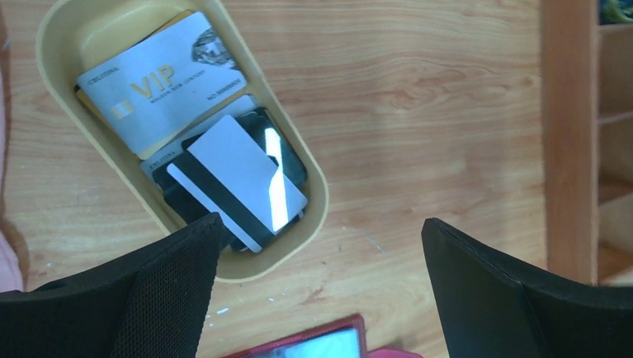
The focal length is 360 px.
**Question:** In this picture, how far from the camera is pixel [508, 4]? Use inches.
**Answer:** 13.0 inches

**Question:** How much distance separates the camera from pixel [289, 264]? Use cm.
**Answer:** 28.9 centimetres

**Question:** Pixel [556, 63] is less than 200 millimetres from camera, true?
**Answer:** No

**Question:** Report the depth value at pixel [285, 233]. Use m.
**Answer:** 0.265 metres

